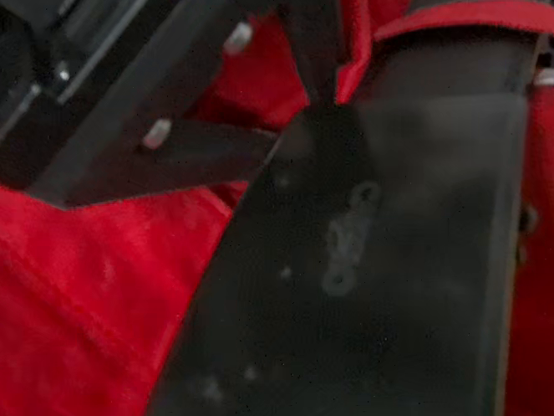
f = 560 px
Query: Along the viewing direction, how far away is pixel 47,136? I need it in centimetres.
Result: 10.5 cm.
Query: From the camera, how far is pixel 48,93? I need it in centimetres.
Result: 9.8 cm.
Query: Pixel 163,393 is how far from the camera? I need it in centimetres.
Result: 8.1 cm.
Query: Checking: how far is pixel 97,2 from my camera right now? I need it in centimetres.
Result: 9.4 cm.
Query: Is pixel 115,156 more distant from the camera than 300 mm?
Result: No.
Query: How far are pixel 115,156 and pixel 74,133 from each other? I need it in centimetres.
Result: 0.9 cm.
